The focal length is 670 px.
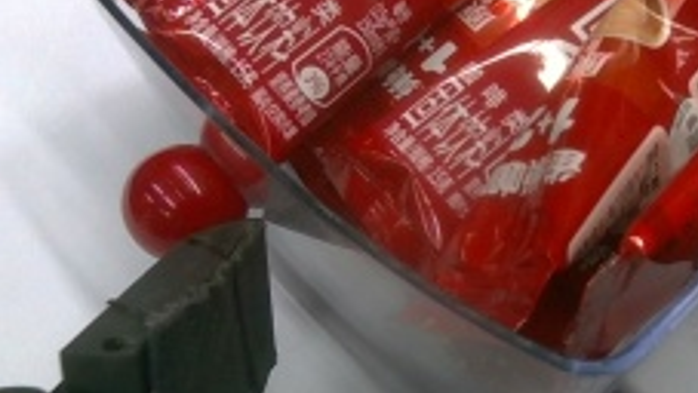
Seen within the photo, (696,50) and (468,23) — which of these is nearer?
(696,50)

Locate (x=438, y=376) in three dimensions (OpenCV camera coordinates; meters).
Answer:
(0.014, 0.028, 0.102)

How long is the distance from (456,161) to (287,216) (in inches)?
1.02

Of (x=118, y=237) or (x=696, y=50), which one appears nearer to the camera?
(x=696, y=50)

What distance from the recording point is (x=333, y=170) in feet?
0.345

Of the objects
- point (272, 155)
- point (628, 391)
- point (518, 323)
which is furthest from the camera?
point (628, 391)

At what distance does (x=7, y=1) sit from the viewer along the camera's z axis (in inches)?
6.81

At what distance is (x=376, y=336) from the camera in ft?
0.372

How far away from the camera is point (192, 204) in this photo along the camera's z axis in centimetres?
9.6

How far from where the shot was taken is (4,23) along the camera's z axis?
0.169m

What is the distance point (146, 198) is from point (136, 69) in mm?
74

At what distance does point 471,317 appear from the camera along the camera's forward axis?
0.203 ft

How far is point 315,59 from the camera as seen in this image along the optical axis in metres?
0.098

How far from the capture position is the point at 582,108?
3.07 inches

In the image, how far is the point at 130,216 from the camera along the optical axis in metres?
0.097

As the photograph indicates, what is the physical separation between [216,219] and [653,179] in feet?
0.190

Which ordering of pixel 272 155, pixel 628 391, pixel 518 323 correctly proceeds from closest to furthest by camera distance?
pixel 518 323 → pixel 272 155 → pixel 628 391

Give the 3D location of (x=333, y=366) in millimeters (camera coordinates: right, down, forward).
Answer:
(-2, 30, 120)

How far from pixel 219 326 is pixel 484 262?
0.029 m

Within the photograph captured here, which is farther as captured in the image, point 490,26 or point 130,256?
point 130,256

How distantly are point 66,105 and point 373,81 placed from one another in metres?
0.079

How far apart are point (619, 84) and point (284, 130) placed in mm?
46

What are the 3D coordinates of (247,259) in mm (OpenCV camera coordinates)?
(-11, 7, 81)
